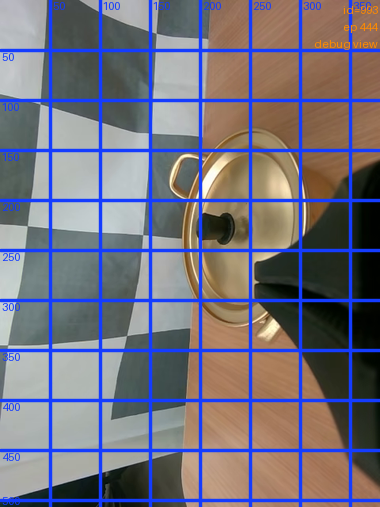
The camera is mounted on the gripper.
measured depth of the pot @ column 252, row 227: 24.3 centimetres
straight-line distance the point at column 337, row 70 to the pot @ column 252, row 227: 16.4 centimetres
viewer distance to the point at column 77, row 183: 42.3 centimetres
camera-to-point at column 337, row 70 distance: 26.8 centimetres
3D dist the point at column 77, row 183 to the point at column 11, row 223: 10.0 centimetres
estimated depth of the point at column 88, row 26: 41.7 centimetres
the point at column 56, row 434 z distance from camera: 44.4 centimetres
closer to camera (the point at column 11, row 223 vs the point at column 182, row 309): The point at column 11, row 223
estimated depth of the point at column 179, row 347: 52.7 centimetres
